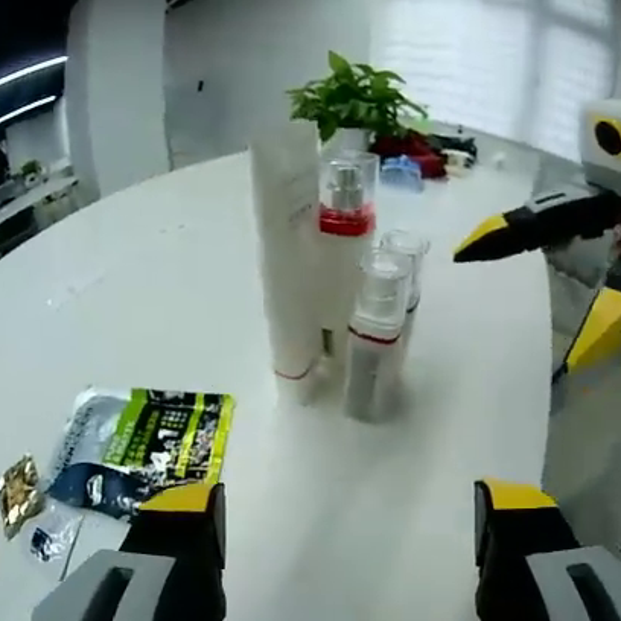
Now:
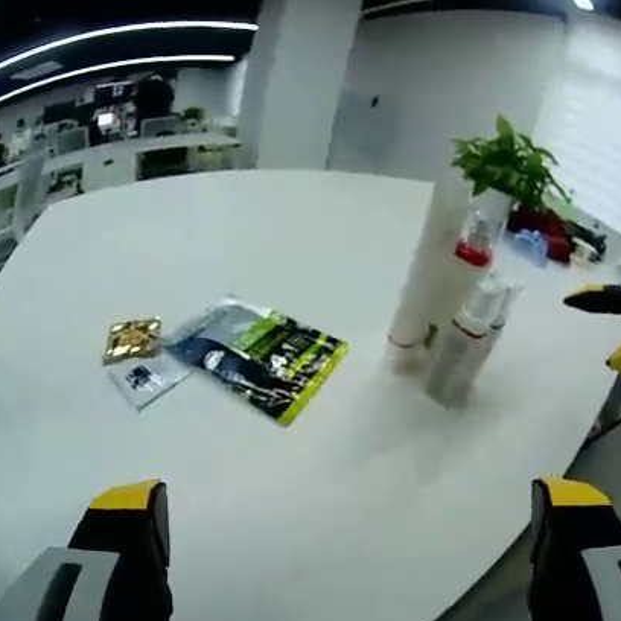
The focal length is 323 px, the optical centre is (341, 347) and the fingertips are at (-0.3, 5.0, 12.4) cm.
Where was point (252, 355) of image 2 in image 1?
[130, 465]
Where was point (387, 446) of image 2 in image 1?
[324, 503]
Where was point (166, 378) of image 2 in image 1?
[65, 533]
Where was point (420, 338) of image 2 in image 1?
[316, 352]
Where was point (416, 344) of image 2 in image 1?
[313, 364]
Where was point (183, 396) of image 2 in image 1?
[89, 549]
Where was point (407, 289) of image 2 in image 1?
[273, 300]
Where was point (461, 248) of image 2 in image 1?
[327, 219]
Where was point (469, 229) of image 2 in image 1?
[329, 187]
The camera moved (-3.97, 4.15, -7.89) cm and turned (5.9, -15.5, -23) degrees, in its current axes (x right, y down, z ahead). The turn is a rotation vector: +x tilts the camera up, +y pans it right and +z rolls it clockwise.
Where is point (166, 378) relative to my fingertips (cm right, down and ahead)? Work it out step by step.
Same point in image 1: (65, 533)
Lens distortion: too large to triangulate
Depth ≈ 25.6 cm
Right of the camera ≈ -15.6 cm
Down from the camera ≈ 2.7 cm
Offset = (right, down, depth) − fingertips = (-15.6, 2.7, 25.6) − (-0.3, 5.0, 12.4) = (-15.3, -2.3, 13.2) cm
Between the fingers? no
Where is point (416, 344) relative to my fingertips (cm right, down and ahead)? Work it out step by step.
Same point in image 1: (313, 364)
Lens distortion: small
Corrected for the turn = (313, 364) rotated by (-5.9, 15.5, 23) degrees = (388, 402)
Disparity in y = 402 − 344 = 58 px
Pixels from centre = 402 − 347 = 55 px
Depth = (focal length × move down − pixels from centre × move ahead) / disparity = (323 × 4.15 − 55 × (-7.89)) / 58 = (1340.45 − (-433.95)) / 58 = 1774.4 / 58 = 30.6 cm
Right of the camera = (x − centre x) × depth / focal length = (416 − 341) × 30.6 / 323 = 7.1 cm
Down from the camera = (y − centre y) × depth / focal length = (344 − 347) × 30.6 / 323 = -0.3 cm
Offset = (right, down, depth) − fingertips = (7.1, -0.3, 30.6) − (-0.3, 5.0, 12.4) = (7.4, -5.3, 18.2) cm
Between the fingers? no
